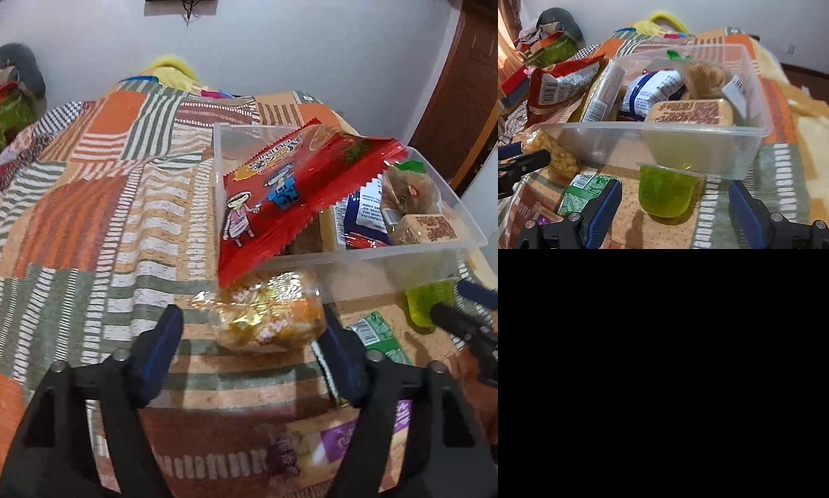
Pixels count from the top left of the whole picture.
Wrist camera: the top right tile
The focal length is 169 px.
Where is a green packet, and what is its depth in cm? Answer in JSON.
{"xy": [584, 191], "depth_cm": 13.9}
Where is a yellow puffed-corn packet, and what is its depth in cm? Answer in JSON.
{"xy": [554, 156], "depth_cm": 15.4}
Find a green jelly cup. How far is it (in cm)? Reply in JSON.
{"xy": [666, 191], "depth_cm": 11.9}
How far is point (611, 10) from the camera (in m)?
1.144
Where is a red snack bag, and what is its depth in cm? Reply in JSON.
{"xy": [557, 88], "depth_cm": 13.6}
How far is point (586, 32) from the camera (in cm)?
131.3
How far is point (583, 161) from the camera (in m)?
0.197
